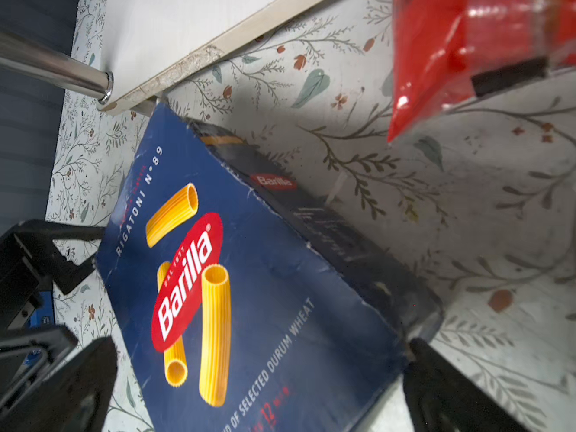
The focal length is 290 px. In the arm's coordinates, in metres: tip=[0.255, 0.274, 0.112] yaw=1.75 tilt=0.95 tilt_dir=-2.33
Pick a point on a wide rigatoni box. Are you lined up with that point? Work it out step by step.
Wide rigatoni box: at (269, 313)
Spot straight below the gripper: (293, 341)
Gap right in the image ≈ -0.013 m
Gap up in the image ≈ 0.009 m
Image right, in the arm's axes = (cos(yaw), sin(yaw)) = (cos(1.75), sin(1.75)) = (-0.178, 0.984)
Image up, in the arm's axes = (-sin(yaw), cos(yaw)) = (-0.984, -0.178)
Move = gap right × image right + gap up × image up = -0.013 × (-0.178, 0.984) + 0.009 × (-0.984, -0.178) = (-0.007, -0.014) m
Goal = tip + move = (0.255, 0.274) + (-0.007, -0.014) = (0.248, 0.260) m
Distance to move = √((-0.007)² + (-0.014)²) = 0.016 m
Lined up (within 0.02 m)? 0.016 < 0.02, so yes
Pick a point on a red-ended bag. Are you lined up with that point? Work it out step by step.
Red-ended bag: at (509, 6)
Spot straight below the gripper: (293, 341)
Gap right in the image ≈ 0.077 m
Gap up in the image ≈ 0.083 m
Image right, in the arm's axes = (cos(yaw), sin(yaw)) = (cos(1.75), sin(1.75)) = (-0.178, 0.984)
Image up, in the arm's axes = (-sin(yaw), cos(yaw)) = (-0.984, -0.178)
Move = gap right × image right + gap up × image up = 0.077 × (-0.178, 0.984) + 0.083 × (-0.984, -0.178) = (-0.095, 0.061) m
Goal = tip + move = (0.255, 0.274) + (-0.095, 0.061) = (0.160, 0.335) m
Distance to move = √((-0.095)² + 0.061²) = 0.113 m
Lined up (within 0.02 m)? 0.113 ≥ 0.02, so no
